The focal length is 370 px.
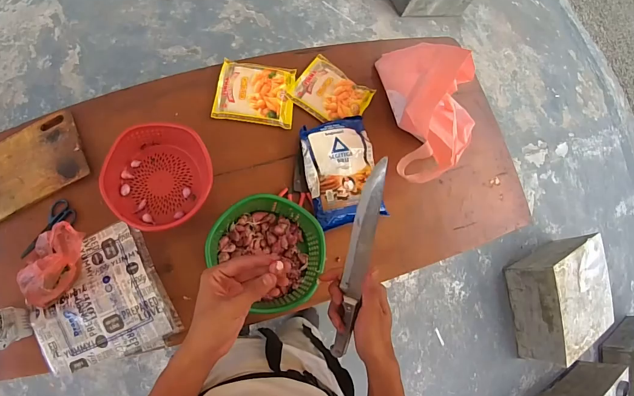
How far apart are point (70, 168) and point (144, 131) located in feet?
0.620

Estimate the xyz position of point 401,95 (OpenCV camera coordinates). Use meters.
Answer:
(0.214, -0.252, 0.886)

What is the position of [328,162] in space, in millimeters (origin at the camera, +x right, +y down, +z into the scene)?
(26, -75, 799)

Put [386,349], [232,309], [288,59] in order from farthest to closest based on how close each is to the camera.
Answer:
[288,59] > [386,349] > [232,309]

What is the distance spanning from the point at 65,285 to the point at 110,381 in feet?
3.005

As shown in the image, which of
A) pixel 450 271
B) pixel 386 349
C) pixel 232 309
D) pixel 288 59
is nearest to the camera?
pixel 232 309

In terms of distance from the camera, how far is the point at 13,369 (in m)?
0.570

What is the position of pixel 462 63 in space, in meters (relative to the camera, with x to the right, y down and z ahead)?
(0.330, -0.294, 0.740)

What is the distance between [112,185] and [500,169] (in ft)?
3.337

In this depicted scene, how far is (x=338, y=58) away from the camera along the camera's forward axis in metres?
0.930

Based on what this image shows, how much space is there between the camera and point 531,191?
1.969 metres

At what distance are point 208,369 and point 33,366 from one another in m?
0.607

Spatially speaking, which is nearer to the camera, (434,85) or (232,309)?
(232,309)

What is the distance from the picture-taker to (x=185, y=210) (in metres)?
0.753

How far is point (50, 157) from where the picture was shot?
0.675 metres

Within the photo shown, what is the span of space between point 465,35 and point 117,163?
2.226 metres

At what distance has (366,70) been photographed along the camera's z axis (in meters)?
0.936

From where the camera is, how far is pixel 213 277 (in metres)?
0.402

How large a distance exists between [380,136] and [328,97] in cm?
15.6

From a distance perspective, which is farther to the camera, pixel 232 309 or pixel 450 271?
pixel 450 271

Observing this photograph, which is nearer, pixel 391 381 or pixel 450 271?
pixel 391 381

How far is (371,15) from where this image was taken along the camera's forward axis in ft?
6.490

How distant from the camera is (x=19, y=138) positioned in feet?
2.178
